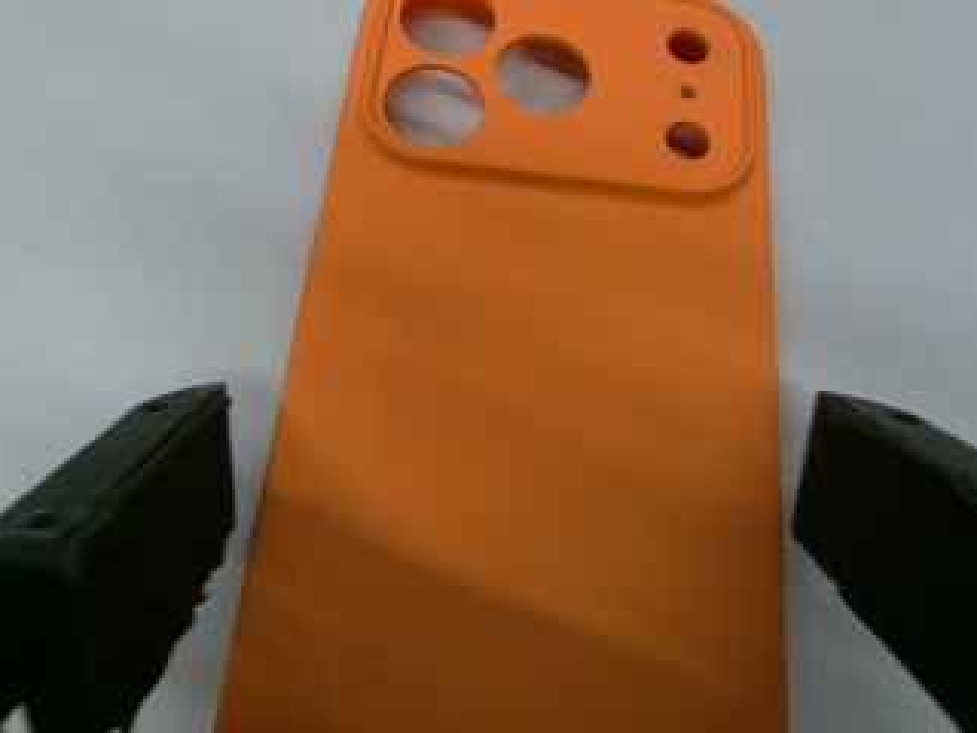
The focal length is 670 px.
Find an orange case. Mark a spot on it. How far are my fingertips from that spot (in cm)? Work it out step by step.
Where the fingertips would meet: at (501, 405), depth ≈ 11.2 cm
Orange case: at (514, 572), depth ≈ 8.0 cm
Ahead = object depth - fingertip depth = 8.0 - 11.2 = -3.2 cm
Right of the fingertips ≈ -0.1 cm
Down from the fingertips ≈ 1.8 cm
Distance = √(ahead² + right² + down²) = √((-3.2)² + (-0.1)² + 1.8²) = 3.7 cm
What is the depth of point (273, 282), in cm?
11.6
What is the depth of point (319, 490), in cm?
8.2
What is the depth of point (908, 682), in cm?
9.1
